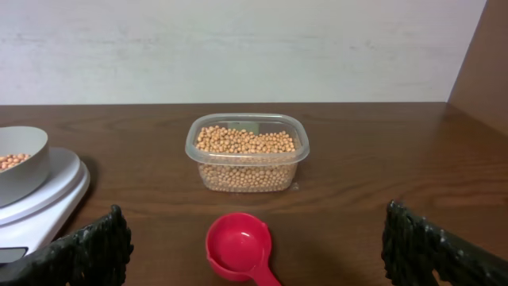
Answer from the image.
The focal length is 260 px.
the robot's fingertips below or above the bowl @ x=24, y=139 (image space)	Below.
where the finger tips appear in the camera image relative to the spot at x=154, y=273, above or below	Above.
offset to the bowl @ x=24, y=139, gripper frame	Left: 295 millimetres, down: 63 millimetres, forward: 227 millimetres.
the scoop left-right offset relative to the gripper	Left: 14 millimetres.
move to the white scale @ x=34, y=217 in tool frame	Left: 239 millimetres, down: 120 millimetres, forward: 146 millimetres.
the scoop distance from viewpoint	270 millimetres.
